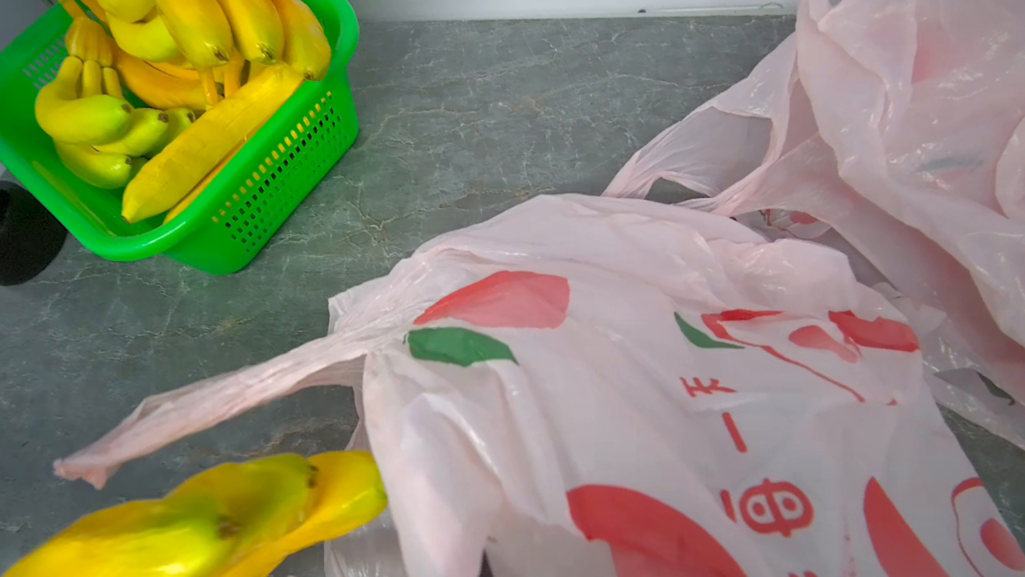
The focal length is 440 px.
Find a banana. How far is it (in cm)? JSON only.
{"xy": [247, 4], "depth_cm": 27.8}
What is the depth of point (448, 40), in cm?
45.9
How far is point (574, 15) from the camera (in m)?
0.437
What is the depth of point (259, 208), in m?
0.358
